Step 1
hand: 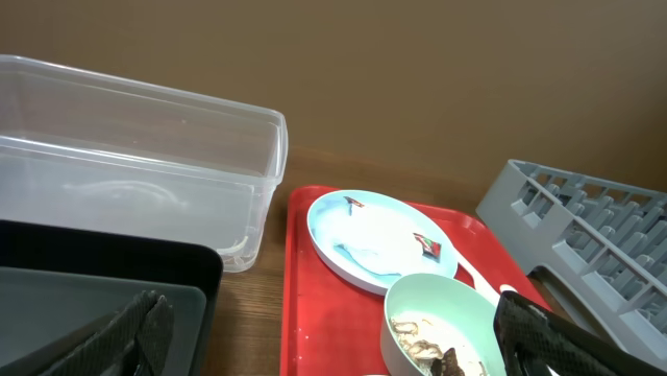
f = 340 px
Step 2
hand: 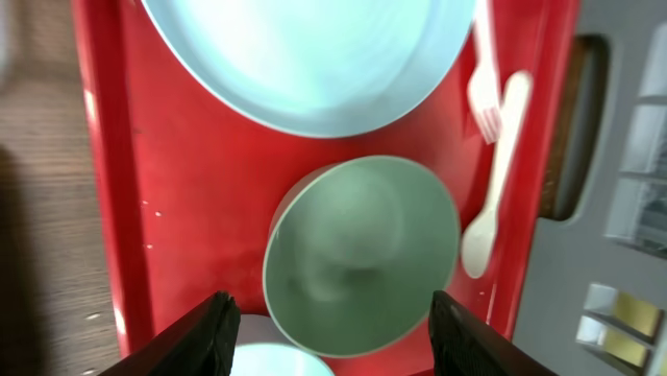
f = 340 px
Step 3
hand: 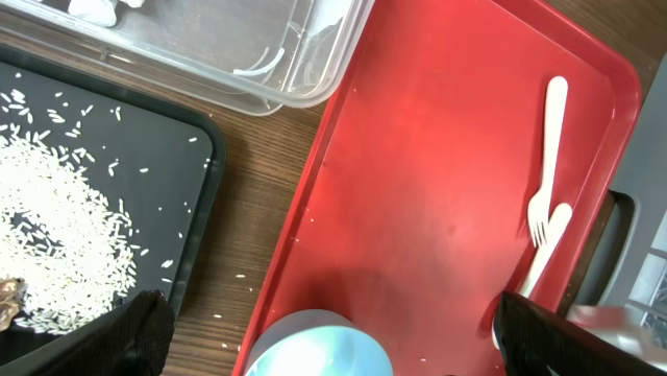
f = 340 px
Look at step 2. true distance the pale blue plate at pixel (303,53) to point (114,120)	4.0 inches
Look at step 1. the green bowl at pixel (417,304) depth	12.7 inches
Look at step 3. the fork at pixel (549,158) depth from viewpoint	12.4 inches
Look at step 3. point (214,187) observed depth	9.4 inches
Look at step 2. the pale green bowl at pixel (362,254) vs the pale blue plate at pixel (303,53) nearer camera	the pale blue plate
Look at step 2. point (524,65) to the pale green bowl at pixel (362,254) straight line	7.2 inches
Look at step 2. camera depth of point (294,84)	7.5 inches
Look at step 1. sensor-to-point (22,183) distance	10.0 inches
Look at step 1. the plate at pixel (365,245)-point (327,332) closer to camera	point (327,332)
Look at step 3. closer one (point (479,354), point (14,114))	point (14,114)
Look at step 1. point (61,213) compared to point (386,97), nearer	point (61,213)
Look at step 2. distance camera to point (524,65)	9.8 inches
